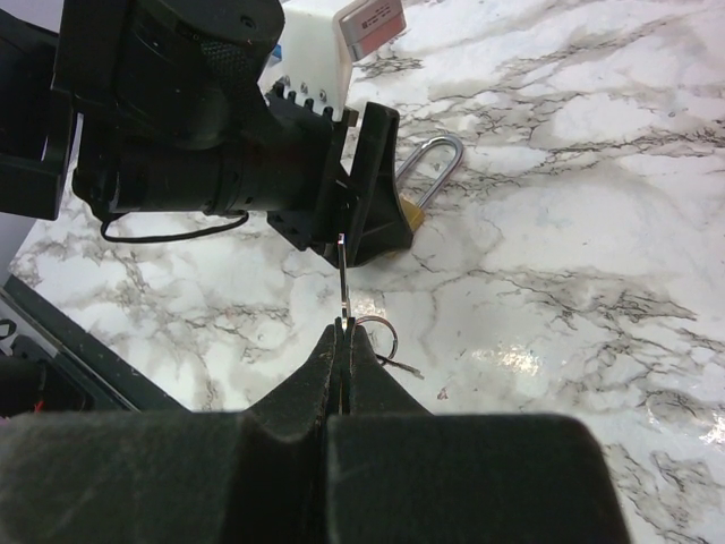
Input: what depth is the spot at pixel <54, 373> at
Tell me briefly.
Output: Around 49.5 cm.
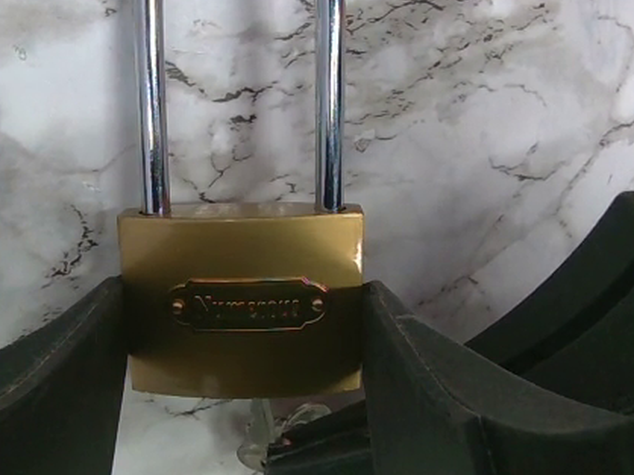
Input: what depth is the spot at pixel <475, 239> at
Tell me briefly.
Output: Around 20.3 cm.
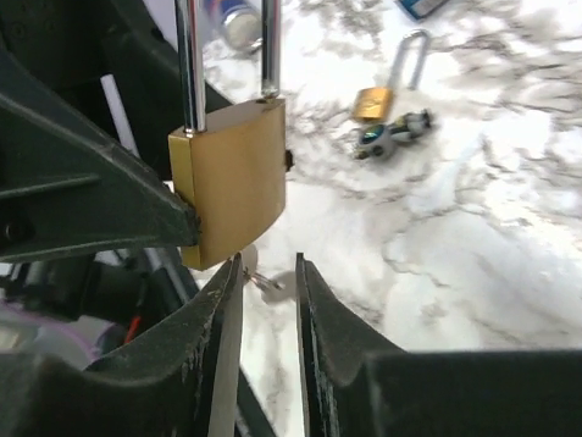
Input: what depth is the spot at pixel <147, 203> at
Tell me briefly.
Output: Around 14.3 cm.
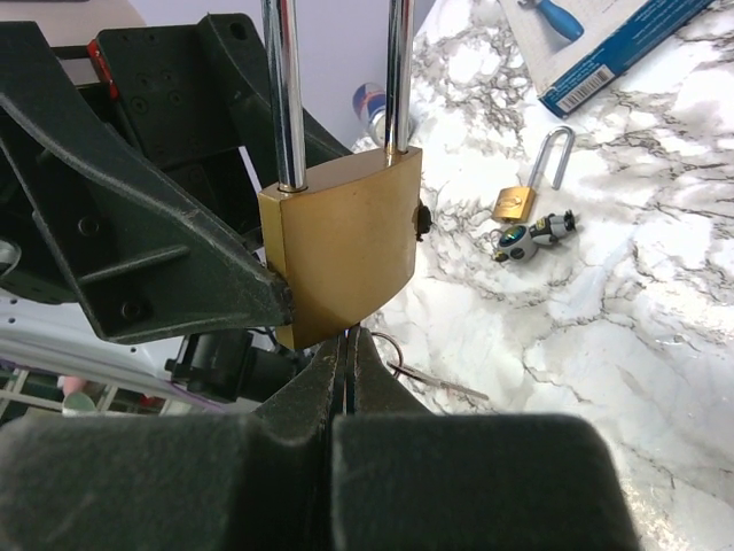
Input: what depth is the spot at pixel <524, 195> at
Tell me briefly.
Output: Around 34.1 cm.
